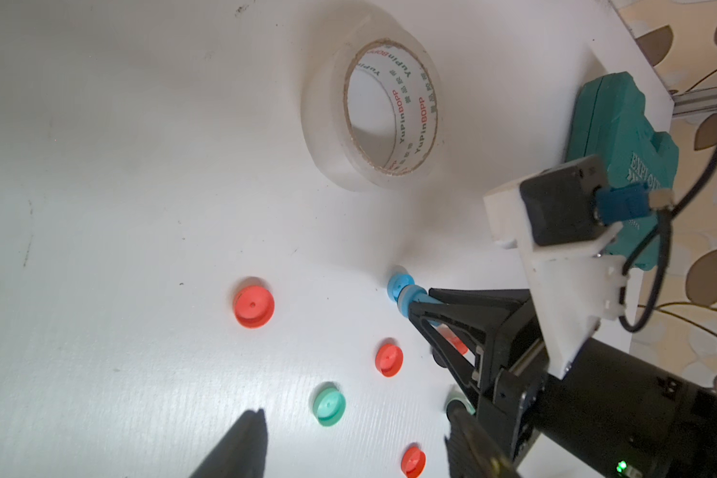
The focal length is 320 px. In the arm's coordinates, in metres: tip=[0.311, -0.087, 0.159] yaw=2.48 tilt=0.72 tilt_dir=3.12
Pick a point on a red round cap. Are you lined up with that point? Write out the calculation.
Red round cap: at (255, 305)
Going straight down, the gripper lands at: (234, 314)
Error right in the picture ~ 0.013 m
Error up in the picture ~ 0.004 m
Picture right, in the arm's axes = (cos(yaw), sin(yaw)) = (cos(2.48), sin(2.48)) = (-0.789, 0.614)
Picture up, in the arm's axes = (-sin(yaw), cos(yaw)) = (-0.614, -0.789)
Move = error right * picture right + error up * picture up = 0.013 * (-0.789, 0.614) + 0.004 * (-0.614, -0.789) = (-0.013, 0.005) m
Goal = tip + move = (0.311, -0.087) + (-0.013, 0.005) = (0.298, -0.082) m
Distance to move = sqrt((-0.013)**2 + 0.005**2) = 0.014 m
Lined up (within 0.02 m)? 0.014 < 0.02, so yes
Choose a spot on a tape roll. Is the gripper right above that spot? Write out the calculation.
Tape roll: at (370, 108)
Going straight down, the gripper lands at: (234, 314)
Error right in the picture ~ 0.106 m
Error up in the picture ~ 0.141 m
Picture right, in the arm's axes = (cos(yaw), sin(yaw)) = (cos(2.48), sin(2.48)) = (-0.789, 0.614)
Picture up, in the arm's axes = (-sin(yaw), cos(yaw)) = (-0.614, -0.789)
Move = error right * picture right + error up * picture up = 0.106 * (-0.789, 0.614) + 0.141 * (-0.614, -0.789) = (-0.170, -0.046) m
Goal = tip + move = (0.311, -0.087) + (-0.170, -0.046) = (0.141, -0.133) m
Distance to move = sqrt((-0.170)**2 + (-0.046)**2) = 0.176 m
Lined up (within 0.02 m)? 0.176 >= 0.02, so no
